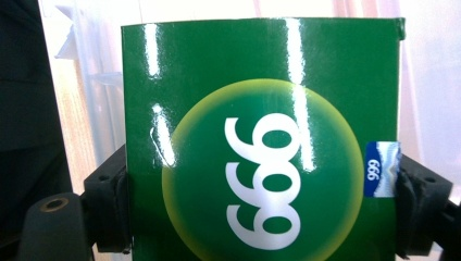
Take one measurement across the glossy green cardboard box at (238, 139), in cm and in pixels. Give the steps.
Real size ≈ 7.6 cm
Endpoints: (127, 140), (396, 138)
Size in pixels = sqrt((396 - 127)^2 + (140 - 138)^2) = 269 px
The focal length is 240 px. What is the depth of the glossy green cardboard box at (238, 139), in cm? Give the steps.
Distance = focal length * real size / size in pixels = 240 * 7.6 / 269 = 6.8 cm
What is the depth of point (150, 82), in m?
0.065
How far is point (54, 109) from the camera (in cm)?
21.4
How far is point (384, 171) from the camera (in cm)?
6.7
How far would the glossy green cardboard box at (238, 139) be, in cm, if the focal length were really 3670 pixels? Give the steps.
Distance = focal length * real size / size in pixels = 3670 * 7.6 / 269 = 103.7 cm
